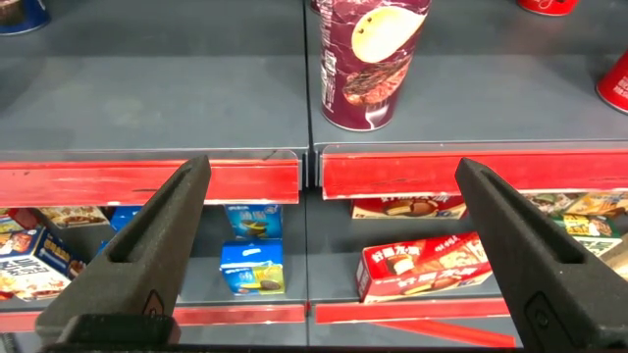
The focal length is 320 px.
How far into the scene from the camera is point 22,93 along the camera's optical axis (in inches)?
12.41

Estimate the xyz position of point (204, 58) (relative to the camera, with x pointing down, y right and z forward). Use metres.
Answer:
(-0.136, -0.121, 0.362)

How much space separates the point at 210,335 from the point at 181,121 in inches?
19.54

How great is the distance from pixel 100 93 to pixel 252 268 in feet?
1.036

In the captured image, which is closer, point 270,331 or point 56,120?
point 56,120

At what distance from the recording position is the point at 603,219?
1.734 feet

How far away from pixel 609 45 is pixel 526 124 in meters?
0.191

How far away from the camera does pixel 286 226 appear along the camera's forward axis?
2.191ft

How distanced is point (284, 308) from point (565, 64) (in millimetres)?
541

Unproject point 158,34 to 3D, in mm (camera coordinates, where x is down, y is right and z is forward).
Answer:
(-174, -186, 387)

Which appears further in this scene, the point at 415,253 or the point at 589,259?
the point at 415,253

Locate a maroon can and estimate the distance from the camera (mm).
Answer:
(369, 59), 218 mm

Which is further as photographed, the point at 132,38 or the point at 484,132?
the point at 132,38

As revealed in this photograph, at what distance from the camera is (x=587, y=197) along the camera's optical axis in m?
0.576

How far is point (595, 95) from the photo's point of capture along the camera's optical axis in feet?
0.982

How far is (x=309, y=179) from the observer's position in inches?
10.89

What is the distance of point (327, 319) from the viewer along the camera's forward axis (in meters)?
0.597

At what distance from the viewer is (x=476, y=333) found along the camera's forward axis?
0.813 meters
